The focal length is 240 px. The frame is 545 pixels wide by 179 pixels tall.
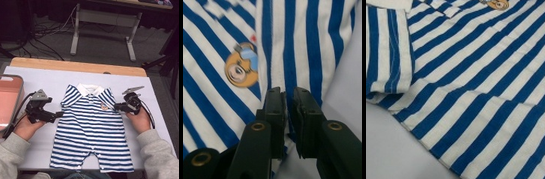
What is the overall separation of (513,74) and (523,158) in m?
0.09

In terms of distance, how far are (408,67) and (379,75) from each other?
0.03 metres

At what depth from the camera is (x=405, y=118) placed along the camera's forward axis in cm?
17.4

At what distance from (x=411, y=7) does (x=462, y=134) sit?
15.7 centimetres

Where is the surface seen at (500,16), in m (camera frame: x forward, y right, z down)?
(0.282, 0.052, -0.085)

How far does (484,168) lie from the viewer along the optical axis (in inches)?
6.17

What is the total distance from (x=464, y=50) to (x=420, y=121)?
9.3cm

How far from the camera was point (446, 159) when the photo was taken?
6.42 inches

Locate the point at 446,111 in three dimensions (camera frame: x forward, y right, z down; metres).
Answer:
(0.179, -0.007, 0.017)

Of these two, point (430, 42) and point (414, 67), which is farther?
point (430, 42)

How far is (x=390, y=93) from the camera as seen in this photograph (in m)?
0.17

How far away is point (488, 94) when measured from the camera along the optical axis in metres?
0.20

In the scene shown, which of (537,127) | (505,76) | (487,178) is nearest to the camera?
(487,178)

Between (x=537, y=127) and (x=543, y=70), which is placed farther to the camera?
(x=543, y=70)

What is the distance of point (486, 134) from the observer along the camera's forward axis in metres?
0.18

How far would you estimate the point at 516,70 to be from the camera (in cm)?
23.3

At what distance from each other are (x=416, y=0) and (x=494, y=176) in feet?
0.66

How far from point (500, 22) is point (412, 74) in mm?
135

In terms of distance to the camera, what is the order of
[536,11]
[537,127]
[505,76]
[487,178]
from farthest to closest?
[536,11] > [505,76] > [537,127] > [487,178]

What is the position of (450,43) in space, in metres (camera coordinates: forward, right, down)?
(0.236, -0.005, -0.046)

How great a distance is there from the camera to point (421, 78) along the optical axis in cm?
20.2

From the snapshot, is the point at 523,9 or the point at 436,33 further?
the point at 523,9

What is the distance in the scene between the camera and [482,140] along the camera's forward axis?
0.569 feet
